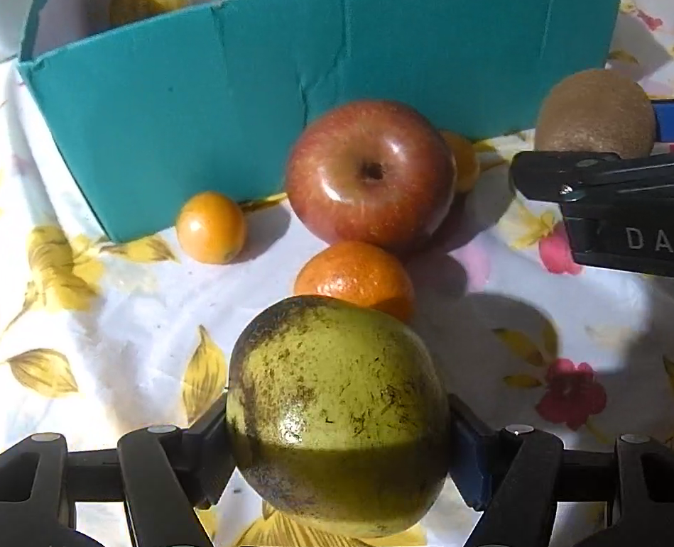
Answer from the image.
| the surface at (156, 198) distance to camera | 230 millimeters. |
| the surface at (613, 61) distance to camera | 316 millimeters. |
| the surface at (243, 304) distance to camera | 222 millimeters. |
